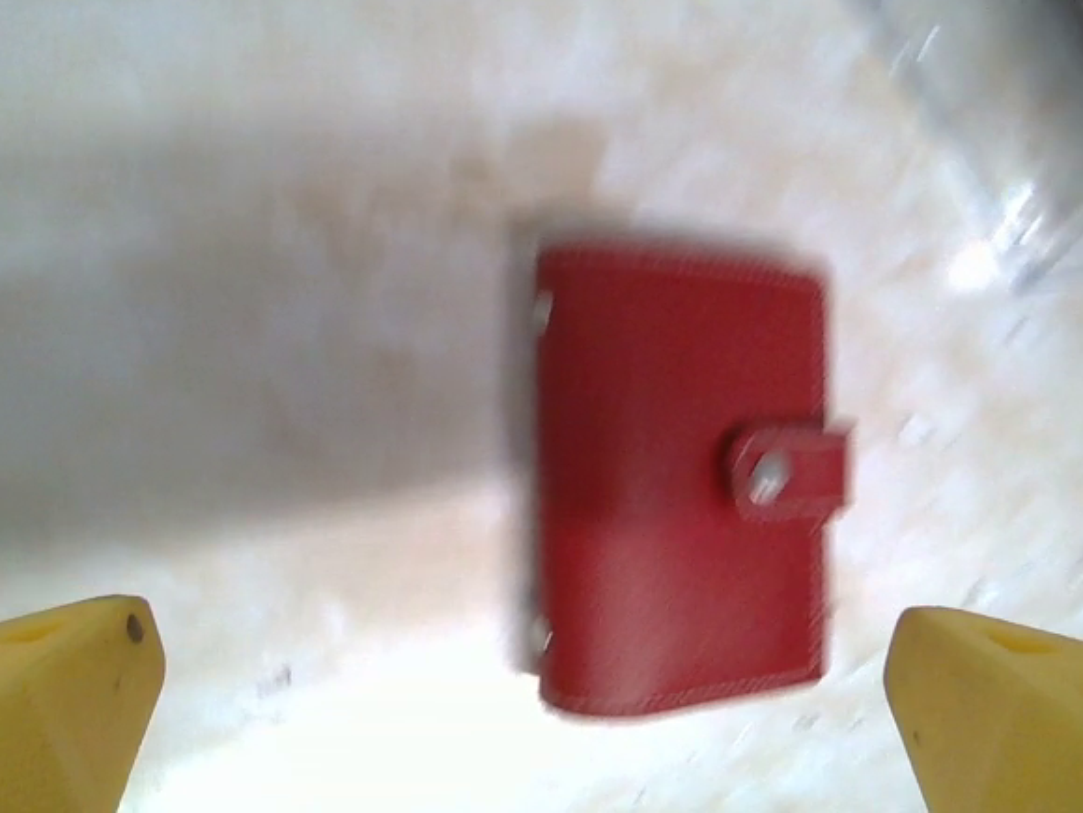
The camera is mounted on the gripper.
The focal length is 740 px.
| width of the small red leather card holder at (693, 468) in scene (m) | 0.076 |
